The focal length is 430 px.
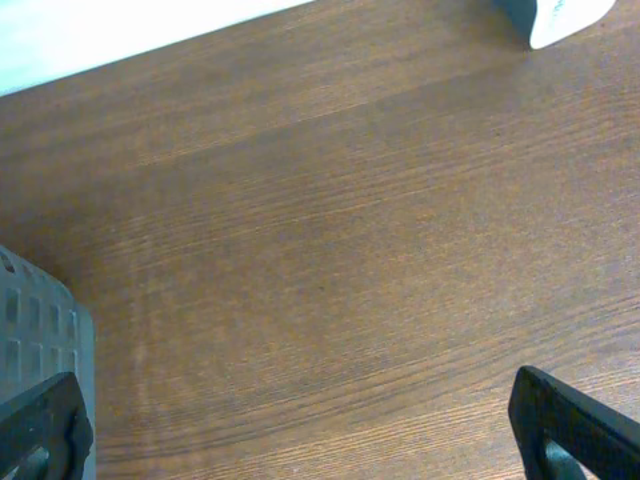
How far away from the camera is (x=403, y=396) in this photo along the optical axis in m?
0.34

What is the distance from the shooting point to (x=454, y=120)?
0.41m

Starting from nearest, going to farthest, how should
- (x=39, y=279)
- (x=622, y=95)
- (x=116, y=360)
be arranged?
1. (x=39, y=279)
2. (x=116, y=360)
3. (x=622, y=95)

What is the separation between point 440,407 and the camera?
1.082 ft

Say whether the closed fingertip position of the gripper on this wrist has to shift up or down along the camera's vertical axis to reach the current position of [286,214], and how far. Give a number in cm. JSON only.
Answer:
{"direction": "up", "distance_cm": 5.8}

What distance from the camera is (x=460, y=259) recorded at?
0.37 metres

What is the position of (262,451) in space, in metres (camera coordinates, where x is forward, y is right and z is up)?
(0.330, -0.045, -0.163)

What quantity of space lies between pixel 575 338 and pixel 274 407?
9.38 inches

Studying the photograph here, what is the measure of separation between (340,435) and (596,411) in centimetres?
28.4

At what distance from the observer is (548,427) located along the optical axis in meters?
0.08

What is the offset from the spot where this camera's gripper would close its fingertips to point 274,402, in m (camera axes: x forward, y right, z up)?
(0.247, -0.031, -0.095)

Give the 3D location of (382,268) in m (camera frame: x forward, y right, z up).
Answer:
(0.370, 0.052, -0.024)

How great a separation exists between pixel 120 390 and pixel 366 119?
12.95 inches

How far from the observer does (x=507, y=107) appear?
40.9cm

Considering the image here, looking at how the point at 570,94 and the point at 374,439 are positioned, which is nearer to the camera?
the point at 374,439

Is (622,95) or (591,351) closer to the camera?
(591,351)

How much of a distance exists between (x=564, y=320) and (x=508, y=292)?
45mm

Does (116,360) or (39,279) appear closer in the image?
(39,279)

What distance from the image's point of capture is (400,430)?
32.7cm

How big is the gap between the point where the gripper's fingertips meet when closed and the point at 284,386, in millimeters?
265

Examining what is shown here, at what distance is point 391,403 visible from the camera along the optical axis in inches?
13.13

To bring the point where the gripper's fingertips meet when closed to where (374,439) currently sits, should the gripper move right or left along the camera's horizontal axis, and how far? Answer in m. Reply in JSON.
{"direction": "right", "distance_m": 0.046}

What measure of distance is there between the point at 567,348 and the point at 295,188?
10.11 inches

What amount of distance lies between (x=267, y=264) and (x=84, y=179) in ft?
0.71

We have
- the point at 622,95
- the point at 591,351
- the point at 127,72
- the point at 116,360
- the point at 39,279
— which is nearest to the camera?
the point at 39,279

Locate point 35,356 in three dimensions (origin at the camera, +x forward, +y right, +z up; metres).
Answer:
(0.272, -0.186, -0.076)

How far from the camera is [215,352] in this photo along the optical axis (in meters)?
0.36
